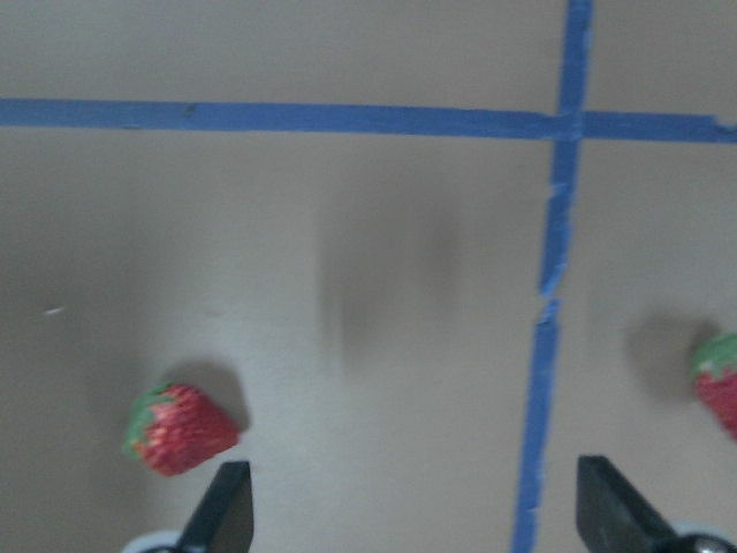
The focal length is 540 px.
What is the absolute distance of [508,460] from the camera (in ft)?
0.683

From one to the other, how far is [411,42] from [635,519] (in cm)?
16.1

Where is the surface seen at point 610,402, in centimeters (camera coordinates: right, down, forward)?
(9.3, 4.8, 20.6)

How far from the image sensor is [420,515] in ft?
0.692

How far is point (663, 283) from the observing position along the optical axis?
0.657 ft

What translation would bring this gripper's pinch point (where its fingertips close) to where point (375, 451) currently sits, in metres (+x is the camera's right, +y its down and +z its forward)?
(-0.010, 0.009, 0.047)

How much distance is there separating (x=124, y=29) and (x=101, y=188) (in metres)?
0.057

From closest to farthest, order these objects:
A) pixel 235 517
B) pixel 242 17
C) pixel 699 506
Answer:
pixel 235 517 < pixel 242 17 < pixel 699 506

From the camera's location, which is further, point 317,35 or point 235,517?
point 317,35

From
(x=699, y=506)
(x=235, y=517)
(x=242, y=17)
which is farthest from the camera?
(x=699, y=506)

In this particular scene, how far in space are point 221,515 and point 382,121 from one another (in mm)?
137

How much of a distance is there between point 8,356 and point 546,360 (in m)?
0.205

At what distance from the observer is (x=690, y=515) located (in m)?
0.212

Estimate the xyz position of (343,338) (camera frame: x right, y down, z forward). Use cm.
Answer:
(-1.0, 2.3, 20.2)

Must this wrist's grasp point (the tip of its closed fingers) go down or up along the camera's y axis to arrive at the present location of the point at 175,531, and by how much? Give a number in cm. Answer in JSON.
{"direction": "down", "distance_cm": 4.3}

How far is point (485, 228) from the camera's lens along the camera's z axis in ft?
0.647

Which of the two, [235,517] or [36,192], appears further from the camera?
[36,192]

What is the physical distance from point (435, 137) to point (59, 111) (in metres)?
0.137

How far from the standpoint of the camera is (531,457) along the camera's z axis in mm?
208

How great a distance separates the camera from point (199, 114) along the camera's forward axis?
0.632 ft

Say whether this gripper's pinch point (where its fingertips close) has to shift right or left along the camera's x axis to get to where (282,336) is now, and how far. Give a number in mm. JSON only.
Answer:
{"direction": "left", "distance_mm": 45}

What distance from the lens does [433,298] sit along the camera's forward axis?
0.657ft

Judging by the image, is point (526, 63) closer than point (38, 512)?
Yes

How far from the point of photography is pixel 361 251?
198 mm

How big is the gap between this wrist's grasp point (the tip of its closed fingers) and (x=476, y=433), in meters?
0.055

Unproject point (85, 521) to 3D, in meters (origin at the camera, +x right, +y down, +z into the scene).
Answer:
(-0.113, 0.097, 0.212)

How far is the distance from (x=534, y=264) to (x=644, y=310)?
46mm
